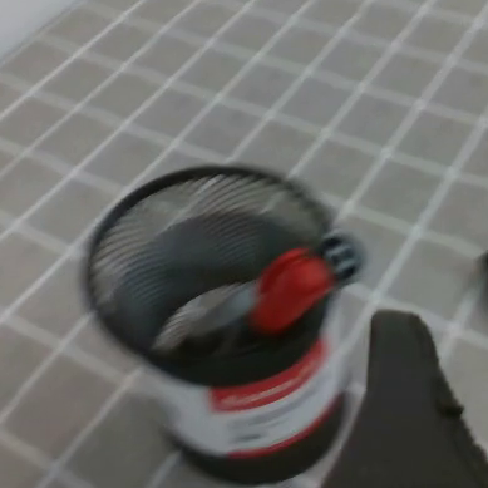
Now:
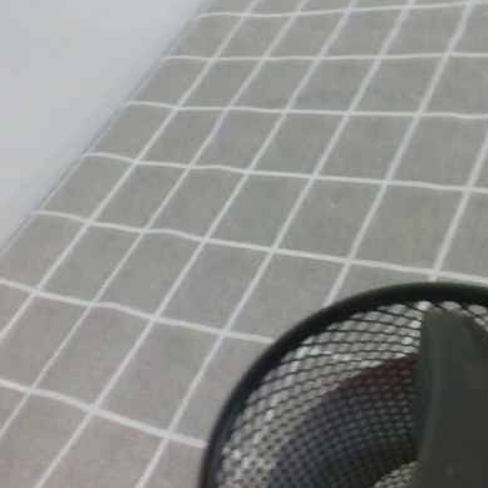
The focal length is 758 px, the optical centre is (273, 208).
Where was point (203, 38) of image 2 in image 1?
out of view
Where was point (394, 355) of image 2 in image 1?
[228, 208]
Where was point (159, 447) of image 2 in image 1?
[60, 259]
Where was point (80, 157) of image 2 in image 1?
[36, 36]
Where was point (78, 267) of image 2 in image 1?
[19, 123]
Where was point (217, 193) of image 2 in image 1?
[142, 92]
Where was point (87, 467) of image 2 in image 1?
[2, 263]
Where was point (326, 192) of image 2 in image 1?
[225, 111]
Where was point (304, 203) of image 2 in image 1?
[206, 115]
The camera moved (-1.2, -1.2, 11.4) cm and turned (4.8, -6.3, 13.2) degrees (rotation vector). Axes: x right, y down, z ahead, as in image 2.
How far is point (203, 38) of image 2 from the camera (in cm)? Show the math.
In image 1: out of view, so can't triangulate
Depth by eye ~ 50.3 cm
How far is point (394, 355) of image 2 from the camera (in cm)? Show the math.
In image 1: (228, 208)
Lens distortion: small
With the camera's turn undone = (228, 208) rotated by (-4.8, 6.3, -13.2) degrees = (319, 272)
Disparity in y = 272 - 355 = -83 px
Pixels from centre = 272 - 208 = 64 px
Depth = (focal length * move down - pixels from centre * move ahead) / disparity = (758 * (-1.2) - 64 * 11.4) / (-83) = (-909.6 - 729.6) / (-83) = -1639.2 / (-83) = 19.7 cm
